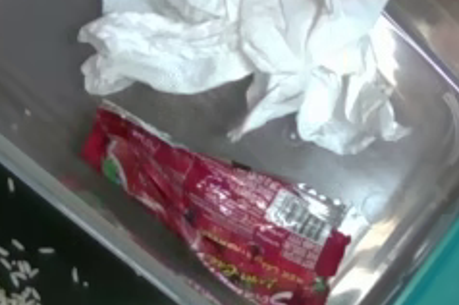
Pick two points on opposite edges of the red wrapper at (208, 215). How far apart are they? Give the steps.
Physical span ≈ 12.7 cm
Endpoints: (85, 159), (332, 273)
Span in the image = √((332 − 85)² + (273 − 159)²) = 272 px
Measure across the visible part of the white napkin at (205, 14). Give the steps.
Physical span ≈ 11.9 cm
Endpoints: (105, 14), (380, 14)
Span in the image = 380 − 105 = 275 px
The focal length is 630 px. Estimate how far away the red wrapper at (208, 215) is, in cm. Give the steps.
Depth = focal length × physical span / span in the image = 630 × 12.7 / 272 = 29.4 cm
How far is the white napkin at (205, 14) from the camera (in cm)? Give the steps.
Depth = focal length × physical span / span in the image = 630 × 11.9 / 275 = 27.3 cm
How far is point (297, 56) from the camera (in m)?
0.27
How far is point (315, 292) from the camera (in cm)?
30.1
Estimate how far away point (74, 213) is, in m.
0.20
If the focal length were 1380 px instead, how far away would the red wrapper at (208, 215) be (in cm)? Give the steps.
Depth = focal length × physical span / span in the image = 1380 × 12.7 / 272 = 64.4 cm
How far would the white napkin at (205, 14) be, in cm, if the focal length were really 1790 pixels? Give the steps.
Depth = focal length × physical span / span in the image = 1790 × 11.9 / 275 = 77.5 cm
